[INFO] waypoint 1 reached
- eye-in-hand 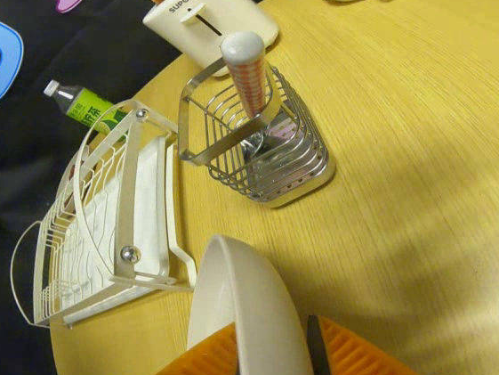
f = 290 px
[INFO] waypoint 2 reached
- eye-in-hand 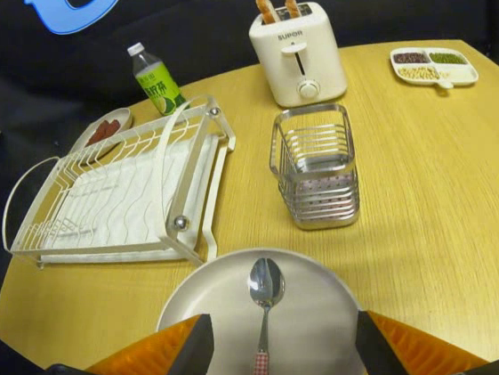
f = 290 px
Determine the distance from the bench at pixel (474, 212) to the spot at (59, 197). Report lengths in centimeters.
The distance is about 72.8 cm.
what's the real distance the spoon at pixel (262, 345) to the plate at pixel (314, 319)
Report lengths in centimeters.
About 5.1 cm apart.
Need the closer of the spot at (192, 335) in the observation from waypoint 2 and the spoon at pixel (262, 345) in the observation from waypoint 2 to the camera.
The spot at (192, 335) in the observation from waypoint 2 is closer.
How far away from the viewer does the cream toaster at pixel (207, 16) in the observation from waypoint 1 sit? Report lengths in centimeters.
It's about 28.1 cm away.
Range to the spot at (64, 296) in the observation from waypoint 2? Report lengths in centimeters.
It's roughly 35.3 cm from the lens.
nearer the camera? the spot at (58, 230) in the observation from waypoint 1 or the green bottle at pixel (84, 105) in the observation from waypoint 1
The green bottle at pixel (84, 105) in the observation from waypoint 1 is the nearer one.
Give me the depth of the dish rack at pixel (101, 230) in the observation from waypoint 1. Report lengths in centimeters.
Estimated at 41.6 cm.
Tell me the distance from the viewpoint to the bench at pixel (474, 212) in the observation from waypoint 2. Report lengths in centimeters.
About 22.2 cm.
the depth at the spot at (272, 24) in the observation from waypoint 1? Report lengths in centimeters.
Estimated at 32.6 cm.
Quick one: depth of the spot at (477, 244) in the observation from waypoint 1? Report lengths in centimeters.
Maybe 12.2 cm.
